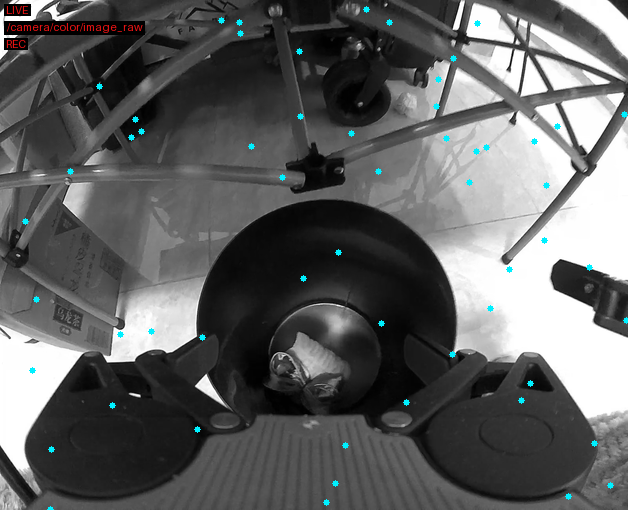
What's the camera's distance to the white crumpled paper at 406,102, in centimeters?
~70.2 centimetres
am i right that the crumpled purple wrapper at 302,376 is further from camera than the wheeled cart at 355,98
no
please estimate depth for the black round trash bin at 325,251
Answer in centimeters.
~33.0 centimetres
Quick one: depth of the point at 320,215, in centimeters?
~28.3 centimetres
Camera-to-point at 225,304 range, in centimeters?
~27.4 centimetres
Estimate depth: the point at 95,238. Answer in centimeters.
~45.7 centimetres
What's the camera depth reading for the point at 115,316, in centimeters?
~50.9 centimetres
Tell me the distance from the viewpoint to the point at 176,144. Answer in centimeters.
~71.9 centimetres
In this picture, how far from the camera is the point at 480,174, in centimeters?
~64.0 centimetres
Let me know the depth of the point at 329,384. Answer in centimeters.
~40.2 centimetres
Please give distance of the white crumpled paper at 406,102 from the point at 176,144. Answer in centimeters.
~65.9 centimetres
